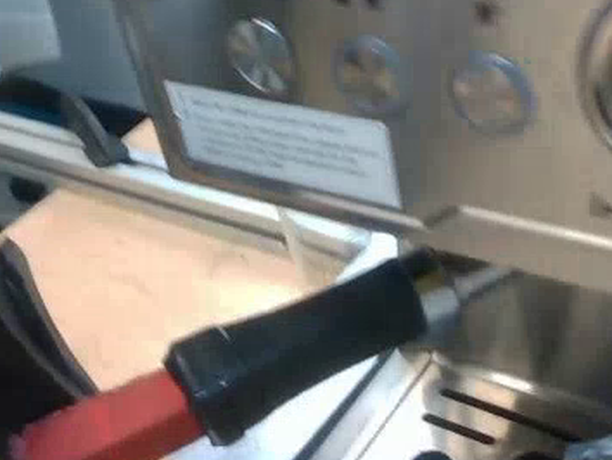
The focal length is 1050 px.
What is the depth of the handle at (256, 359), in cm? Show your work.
Physical size ≈ 3.2 cm
Endpoints: (238, 322), (280, 407)
Size in pixels = √((280 - 238)² + (407 - 322)²) = 95 px
Distance = focal length × physical size / size in pixels = 1050 × 3.2 / 95 = 35.4 cm
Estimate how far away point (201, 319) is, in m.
0.615
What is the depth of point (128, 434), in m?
0.317
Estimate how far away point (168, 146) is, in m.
0.299
